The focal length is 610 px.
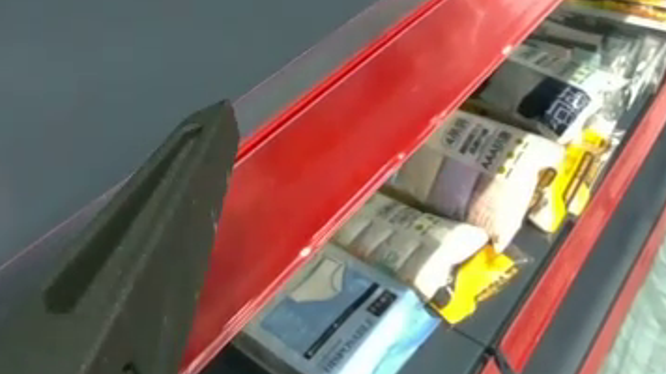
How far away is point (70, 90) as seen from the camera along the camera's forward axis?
0.638 feet

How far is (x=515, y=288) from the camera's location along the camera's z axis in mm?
605

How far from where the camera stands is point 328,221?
0.19 m

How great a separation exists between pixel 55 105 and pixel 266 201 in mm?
69

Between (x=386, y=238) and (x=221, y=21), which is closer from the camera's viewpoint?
(x=221, y=21)

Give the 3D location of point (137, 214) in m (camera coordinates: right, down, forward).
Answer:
(-0.030, 0.004, 0.103)

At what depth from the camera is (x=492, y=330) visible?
0.58 metres

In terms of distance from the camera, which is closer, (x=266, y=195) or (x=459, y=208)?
(x=266, y=195)

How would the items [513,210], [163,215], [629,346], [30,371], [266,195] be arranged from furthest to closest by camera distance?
1. [629,346]
2. [513,210]
3. [266,195]
4. [163,215]
5. [30,371]

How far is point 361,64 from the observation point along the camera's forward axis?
192mm

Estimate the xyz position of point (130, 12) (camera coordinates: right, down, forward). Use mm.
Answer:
(-69, -61, 223)

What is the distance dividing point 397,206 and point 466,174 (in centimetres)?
8.0

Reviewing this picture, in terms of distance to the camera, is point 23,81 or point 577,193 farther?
point 577,193

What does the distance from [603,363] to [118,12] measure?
1.06 m

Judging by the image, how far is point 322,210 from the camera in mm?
188

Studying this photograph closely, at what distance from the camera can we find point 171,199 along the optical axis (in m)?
0.10

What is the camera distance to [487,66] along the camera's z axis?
235 millimetres

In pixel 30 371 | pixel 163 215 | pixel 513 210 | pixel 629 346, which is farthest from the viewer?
pixel 629 346

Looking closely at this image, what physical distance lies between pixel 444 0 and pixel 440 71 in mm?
26

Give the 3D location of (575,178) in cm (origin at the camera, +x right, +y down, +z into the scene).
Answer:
(26.4, -0.8, 64.2)

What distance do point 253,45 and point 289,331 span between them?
392mm

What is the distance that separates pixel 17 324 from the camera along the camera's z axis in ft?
0.28

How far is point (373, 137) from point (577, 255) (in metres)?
0.53
